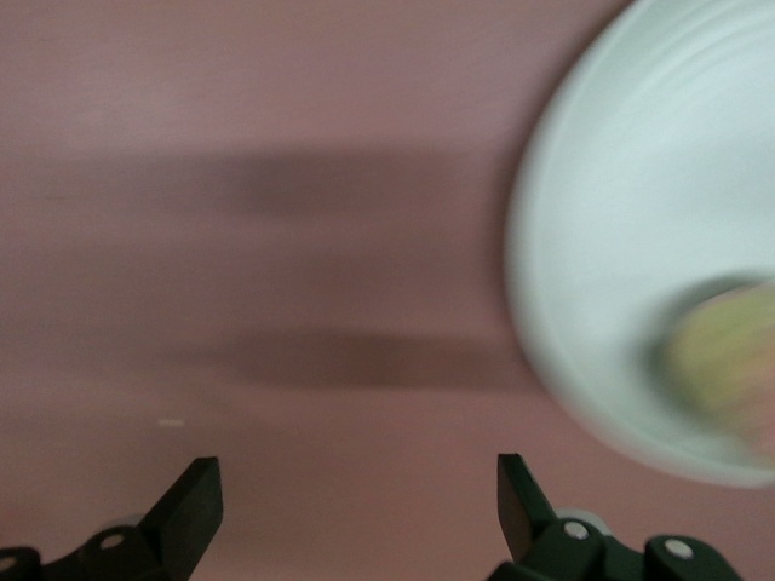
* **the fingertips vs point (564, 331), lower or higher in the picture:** Lower.
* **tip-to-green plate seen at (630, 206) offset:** 0.12 meters right, then 0.09 meters up, then 0.05 meters forward.
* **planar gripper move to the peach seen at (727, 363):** 0.15 meters right, then 0.03 meters up.
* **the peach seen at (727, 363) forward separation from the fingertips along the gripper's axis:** 0.03 meters.
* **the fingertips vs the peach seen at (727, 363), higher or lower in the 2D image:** Lower.
